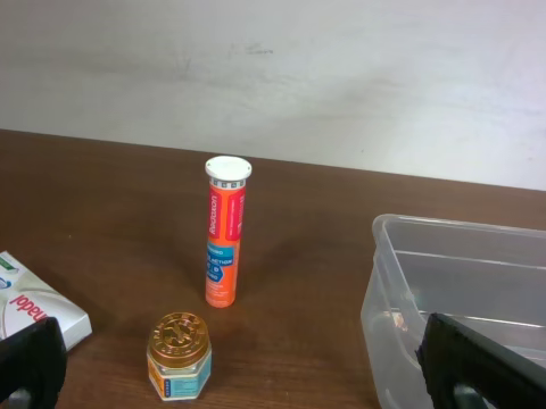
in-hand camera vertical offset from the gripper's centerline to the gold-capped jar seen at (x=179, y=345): 11.3 centimetres down
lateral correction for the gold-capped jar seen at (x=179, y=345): 4.3 centimetres left
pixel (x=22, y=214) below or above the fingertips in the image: above
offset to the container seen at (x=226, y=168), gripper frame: 1.5 centimetres left, 2.5 centimetres down and 19.0 centimetres forward
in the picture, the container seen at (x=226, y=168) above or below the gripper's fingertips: above
